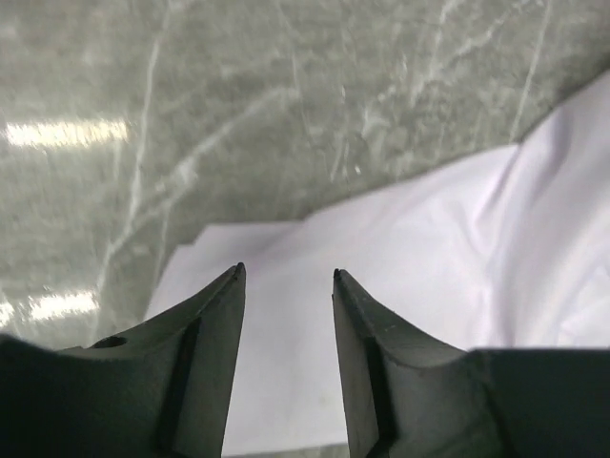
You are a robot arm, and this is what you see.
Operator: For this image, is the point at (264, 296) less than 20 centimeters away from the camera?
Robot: no
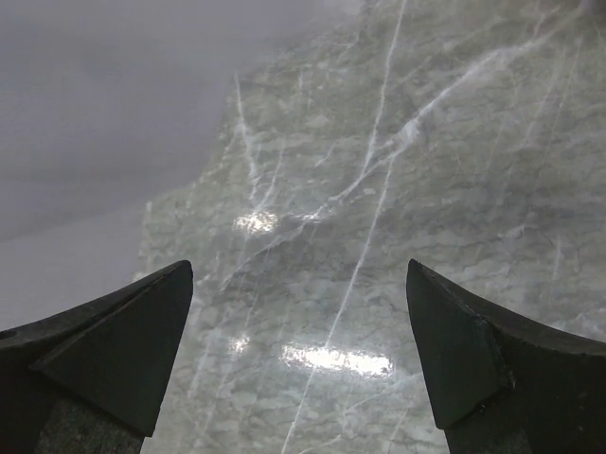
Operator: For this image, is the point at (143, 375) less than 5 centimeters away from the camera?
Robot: no
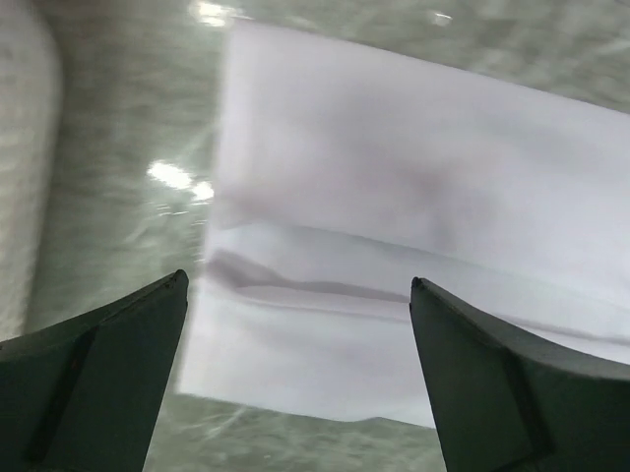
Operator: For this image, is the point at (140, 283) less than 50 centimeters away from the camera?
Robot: yes
